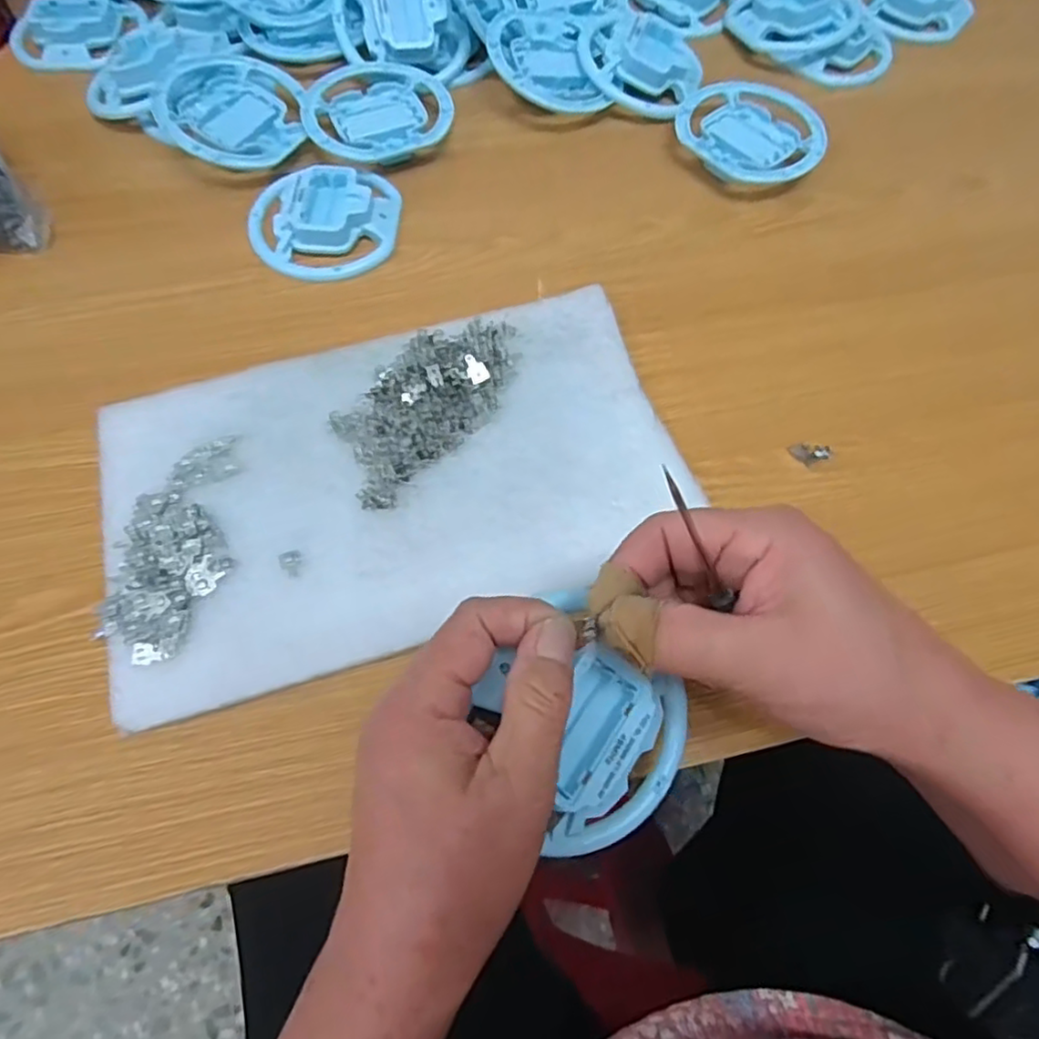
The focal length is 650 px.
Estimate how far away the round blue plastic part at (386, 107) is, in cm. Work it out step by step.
Edge pixels: (300, 112), (455, 112)
Actual size: about 11.2 cm
Size in pixels = 455 - 300 = 155 px
Depth = focal length * actual size / size in pixels = 650 * 11.2 / 155 = 47.0 cm
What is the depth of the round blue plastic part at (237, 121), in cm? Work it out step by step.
Edge pixels: (151, 114), (298, 114)
Actual size: about 10.3 cm
Size in pixels = 298 - 151 = 147 px
Depth = focal length * actual size / size in pixels = 650 * 10.3 / 147 = 45.5 cm
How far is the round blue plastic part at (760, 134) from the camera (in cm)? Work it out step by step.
Edge pixels: (673, 120), (827, 150)
Actual size: about 11.2 cm
Size in pixels = sqrt((827 - 673)^2 + (150 - 120)^2) = 157 px
Depth = focal length * actual size / size in pixels = 650 * 11.2 / 157 = 46.4 cm
